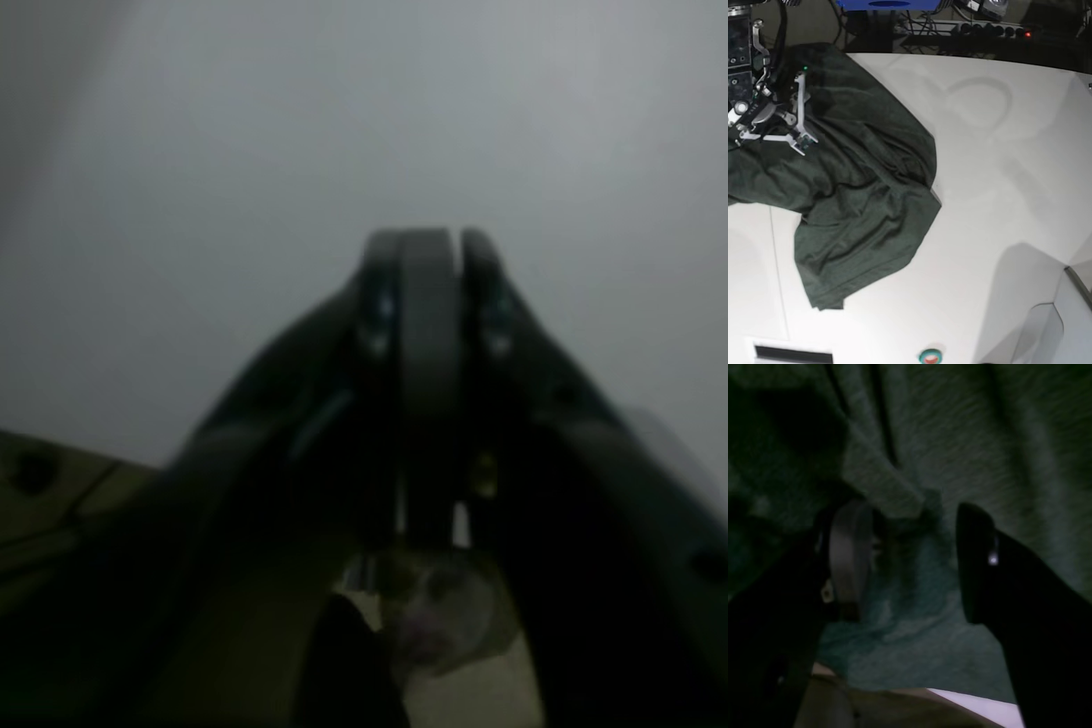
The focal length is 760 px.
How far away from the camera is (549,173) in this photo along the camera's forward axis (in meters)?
0.188

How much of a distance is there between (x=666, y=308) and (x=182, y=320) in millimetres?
143

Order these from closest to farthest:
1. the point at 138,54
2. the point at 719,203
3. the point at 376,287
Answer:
the point at 376,287, the point at 719,203, the point at 138,54

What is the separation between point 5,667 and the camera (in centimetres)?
5.5

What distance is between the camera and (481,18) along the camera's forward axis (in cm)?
19.5

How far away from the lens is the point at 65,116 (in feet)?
0.844

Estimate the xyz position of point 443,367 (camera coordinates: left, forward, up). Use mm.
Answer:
(-10, 96, 0)

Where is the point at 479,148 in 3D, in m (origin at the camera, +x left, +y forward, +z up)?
(-0.031, 0.196, 0.058)

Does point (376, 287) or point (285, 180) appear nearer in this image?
point (376, 287)

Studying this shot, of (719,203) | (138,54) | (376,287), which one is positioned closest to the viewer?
(376,287)

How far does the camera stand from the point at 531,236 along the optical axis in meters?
0.190

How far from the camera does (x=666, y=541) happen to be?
64 millimetres

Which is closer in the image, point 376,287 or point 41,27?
point 376,287

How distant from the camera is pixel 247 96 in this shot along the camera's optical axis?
22.8 cm

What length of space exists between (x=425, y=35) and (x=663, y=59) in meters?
0.065

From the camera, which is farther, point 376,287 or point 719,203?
point 719,203

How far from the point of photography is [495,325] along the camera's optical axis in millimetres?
95

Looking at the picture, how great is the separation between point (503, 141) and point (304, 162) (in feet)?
0.197

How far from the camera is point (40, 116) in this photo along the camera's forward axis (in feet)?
0.860

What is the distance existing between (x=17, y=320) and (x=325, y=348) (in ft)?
0.686

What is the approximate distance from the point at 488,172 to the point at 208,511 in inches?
5.85

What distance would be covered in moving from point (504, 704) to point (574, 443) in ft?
3.350

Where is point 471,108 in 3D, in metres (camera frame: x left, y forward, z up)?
(-0.029, 0.197, 0.068)
